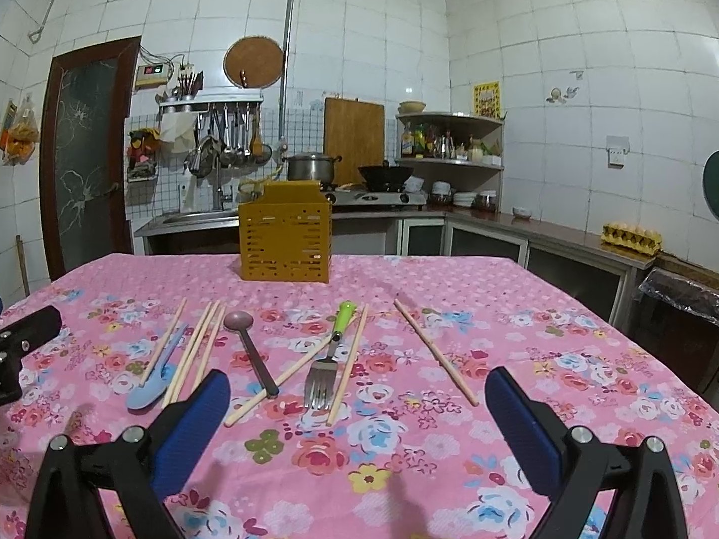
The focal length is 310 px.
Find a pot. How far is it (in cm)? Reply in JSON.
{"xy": [303, 165], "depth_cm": 144.1}
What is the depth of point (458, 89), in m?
2.012
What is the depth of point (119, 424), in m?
0.168
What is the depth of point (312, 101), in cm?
167.2
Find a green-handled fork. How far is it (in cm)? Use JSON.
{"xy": [320, 380], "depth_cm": 25.4}
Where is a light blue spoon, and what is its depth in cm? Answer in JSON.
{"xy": [141, 396], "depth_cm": 20.2}
